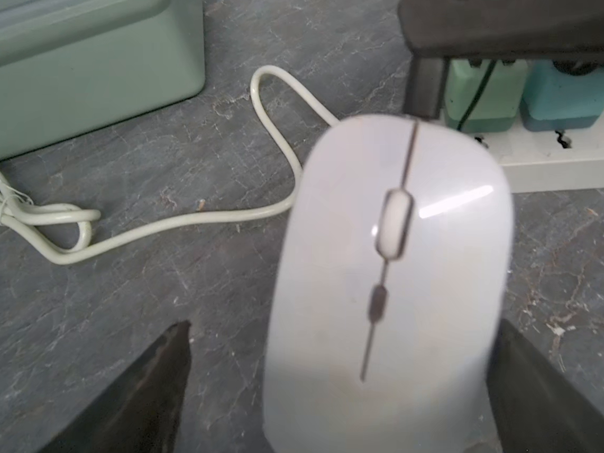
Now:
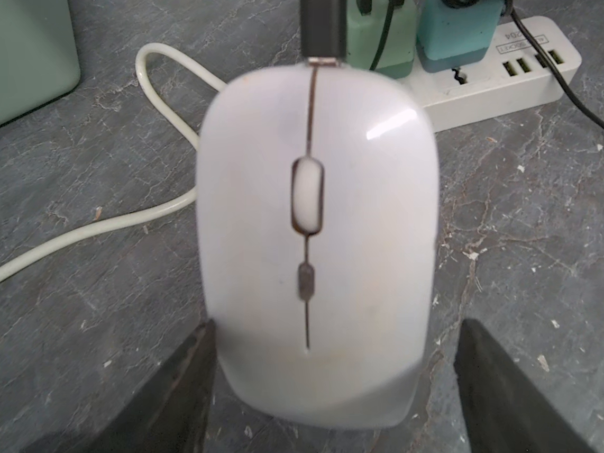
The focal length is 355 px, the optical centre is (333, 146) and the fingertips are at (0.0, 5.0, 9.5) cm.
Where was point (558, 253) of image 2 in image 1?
out of view
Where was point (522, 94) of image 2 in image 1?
out of view
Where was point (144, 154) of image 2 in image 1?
[245, 160]
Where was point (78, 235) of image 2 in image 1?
[183, 220]
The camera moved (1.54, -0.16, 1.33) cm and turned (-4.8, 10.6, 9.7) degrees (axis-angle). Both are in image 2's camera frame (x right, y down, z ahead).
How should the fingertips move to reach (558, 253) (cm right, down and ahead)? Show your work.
In image 1: out of view, so can't triangulate
Estimated depth ≈ 19.5 cm
Right of the camera ≈ 12.4 cm
Down from the camera ≈ 5.5 cm
Offset = (right, down, depth) - fingertips = (12.4, 5.5, 19.5) - (0.0, 5.0, 9.5) = (12.4, 0.5, 10.0) cm
Would closing now pinch that exact spot? no
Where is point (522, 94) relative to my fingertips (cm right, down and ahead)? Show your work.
In image 1: out of view, so can't triangulate
Estimated depth ≈ 23.1 cm
Right of the camera ≈ 12.3 cm
Down from the camera ≈ -3.1 cm
Offset = (right, down, depth) - fingertips = (12.3, -3.1, 23.1) - (0.0, 5.0, 9.5) = (12.3, -8.1, 13.6) cm
Would closing now pinch that exact spot? no
